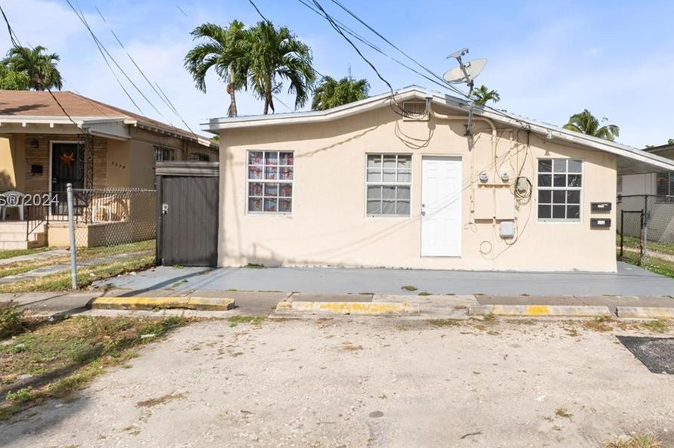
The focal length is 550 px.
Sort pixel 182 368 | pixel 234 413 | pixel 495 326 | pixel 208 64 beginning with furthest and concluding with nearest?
pixel 208 64 > pixel 495 326 > pixel 182 368 > pixel 234 413

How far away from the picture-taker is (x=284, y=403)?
4.77 meters

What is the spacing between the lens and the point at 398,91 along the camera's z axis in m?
10.7

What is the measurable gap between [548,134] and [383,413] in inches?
314

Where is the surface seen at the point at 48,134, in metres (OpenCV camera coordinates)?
(-7.94, -2.58, 16.90)

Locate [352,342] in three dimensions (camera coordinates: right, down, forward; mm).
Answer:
(216, 1373, 6529)

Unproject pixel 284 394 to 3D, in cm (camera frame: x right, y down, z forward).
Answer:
(-42, 147, 496)

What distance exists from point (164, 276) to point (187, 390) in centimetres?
592

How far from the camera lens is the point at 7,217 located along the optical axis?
17.2 meters

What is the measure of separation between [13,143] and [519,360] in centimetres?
1639

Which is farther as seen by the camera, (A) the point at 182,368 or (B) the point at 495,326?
(B) the point at 495,326

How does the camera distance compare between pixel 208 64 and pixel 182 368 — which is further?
pixel 208 64

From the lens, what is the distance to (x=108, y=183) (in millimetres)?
16852

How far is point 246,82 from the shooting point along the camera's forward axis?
21.6 metres

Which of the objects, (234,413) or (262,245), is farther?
(262,245)

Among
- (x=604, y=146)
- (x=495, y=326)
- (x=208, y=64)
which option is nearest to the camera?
(x=495, y=326)

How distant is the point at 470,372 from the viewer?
5.32 meters

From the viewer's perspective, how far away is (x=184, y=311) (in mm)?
8363

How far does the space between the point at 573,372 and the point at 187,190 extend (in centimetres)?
904

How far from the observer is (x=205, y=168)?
11.9 metres

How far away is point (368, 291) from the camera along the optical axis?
906 cm

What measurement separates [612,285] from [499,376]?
5420mm

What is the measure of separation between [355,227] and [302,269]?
4.47 ft
